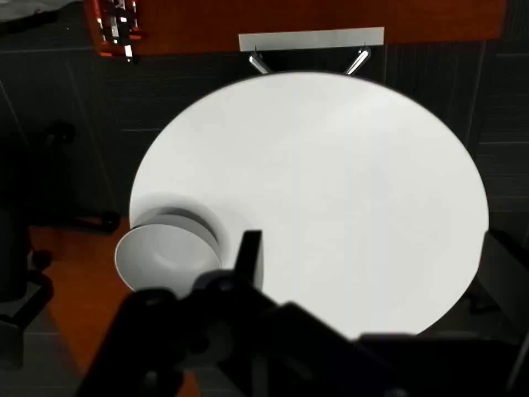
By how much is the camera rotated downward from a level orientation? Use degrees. 58 degrees.
